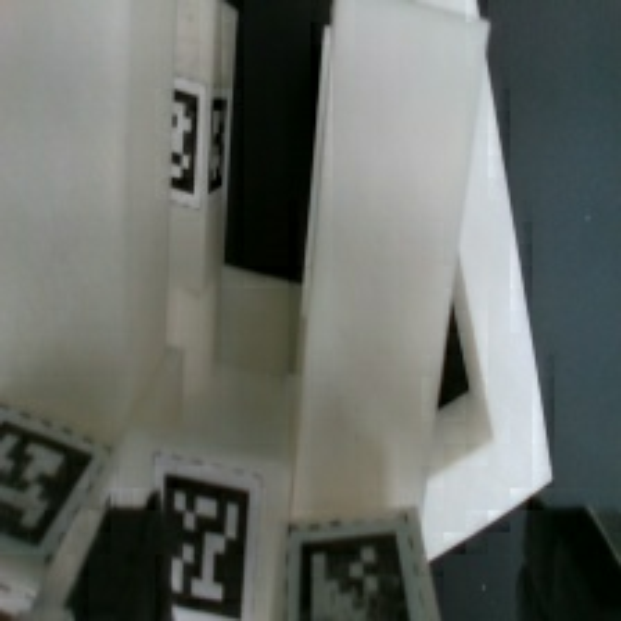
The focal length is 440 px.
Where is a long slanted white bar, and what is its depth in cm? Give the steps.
Pixel: (406, 79)
Opposite edges: (315, 256), (453, 268)
Apparent span = sqrt((453 - 315)**2 + (268 - 256)**2) = 139 px
Physical span ~ 2.8 cm
Depth = focal length * physical span / apparent span = 440 * 2.8 / 139 = 8.9 cm
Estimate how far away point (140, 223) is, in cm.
9.6
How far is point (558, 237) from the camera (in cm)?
19.0
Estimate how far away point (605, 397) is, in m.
0.202
